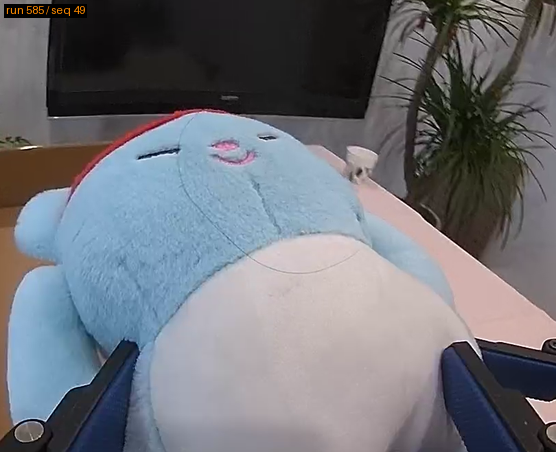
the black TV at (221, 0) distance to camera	1.08 m
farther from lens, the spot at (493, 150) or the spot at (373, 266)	the spot at (493, 150)
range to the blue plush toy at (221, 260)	0.12 m
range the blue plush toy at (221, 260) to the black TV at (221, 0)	1.17 m
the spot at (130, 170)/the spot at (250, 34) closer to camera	the spot at (130, 170)
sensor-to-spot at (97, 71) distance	1.03 m
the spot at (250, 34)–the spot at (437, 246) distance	0.84 m
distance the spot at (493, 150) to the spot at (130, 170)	1.41 m
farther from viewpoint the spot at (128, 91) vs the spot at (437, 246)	the spot at (128, 91)
